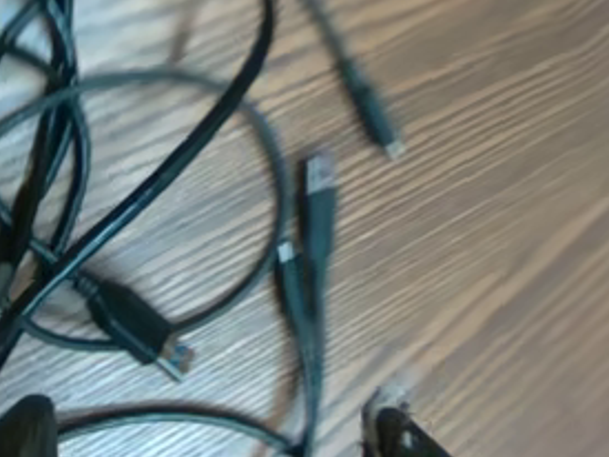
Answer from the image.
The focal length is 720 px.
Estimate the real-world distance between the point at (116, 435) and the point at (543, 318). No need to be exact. 197 mm
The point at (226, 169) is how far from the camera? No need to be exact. 255 mm
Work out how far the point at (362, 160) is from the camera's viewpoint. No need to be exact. 280 mm
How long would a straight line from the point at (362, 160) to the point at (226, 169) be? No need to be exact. 56 mm
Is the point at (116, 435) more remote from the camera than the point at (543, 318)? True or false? false
